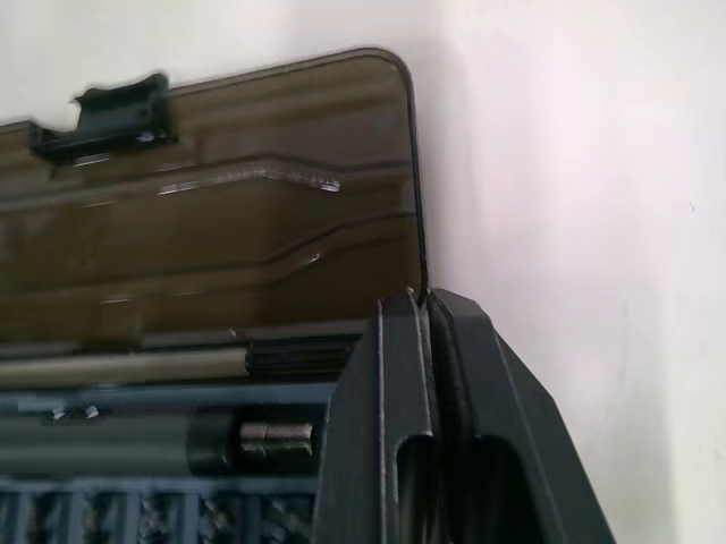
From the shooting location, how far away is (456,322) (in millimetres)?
74

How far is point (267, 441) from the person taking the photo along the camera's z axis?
11.4 centimetres

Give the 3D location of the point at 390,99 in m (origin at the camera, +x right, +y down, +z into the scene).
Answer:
(0.010, -0.051, 0.133)

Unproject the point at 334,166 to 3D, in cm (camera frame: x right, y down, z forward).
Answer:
(-0.7, -3.1, 13.3)

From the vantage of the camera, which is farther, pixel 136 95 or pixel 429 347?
pixel 136 95

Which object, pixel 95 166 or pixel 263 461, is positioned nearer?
pixel 263 461

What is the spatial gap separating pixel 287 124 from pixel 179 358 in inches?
3.07

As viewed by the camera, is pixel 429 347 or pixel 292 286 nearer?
pixel 429 347

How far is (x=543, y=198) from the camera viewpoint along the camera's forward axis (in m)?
0.132

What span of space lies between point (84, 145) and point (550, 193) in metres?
0.155

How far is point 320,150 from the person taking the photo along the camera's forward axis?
135 mm

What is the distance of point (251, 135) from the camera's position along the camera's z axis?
142 mm

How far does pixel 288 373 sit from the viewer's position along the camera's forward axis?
120mm

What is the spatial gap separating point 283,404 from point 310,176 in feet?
0.216

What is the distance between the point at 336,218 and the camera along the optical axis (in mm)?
129

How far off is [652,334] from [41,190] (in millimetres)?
204

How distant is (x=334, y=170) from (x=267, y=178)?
22mm

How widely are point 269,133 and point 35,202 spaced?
0.093 metres

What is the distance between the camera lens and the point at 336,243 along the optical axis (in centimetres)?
12.8

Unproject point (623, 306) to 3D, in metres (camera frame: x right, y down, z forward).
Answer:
(0.073, 0.010, 0.122)

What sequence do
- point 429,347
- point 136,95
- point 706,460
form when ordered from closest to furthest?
point 429,347 < point 706,460 < point 136,95

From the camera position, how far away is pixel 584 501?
0.174 ft

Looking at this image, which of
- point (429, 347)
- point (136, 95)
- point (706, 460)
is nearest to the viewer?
point (429, 347)
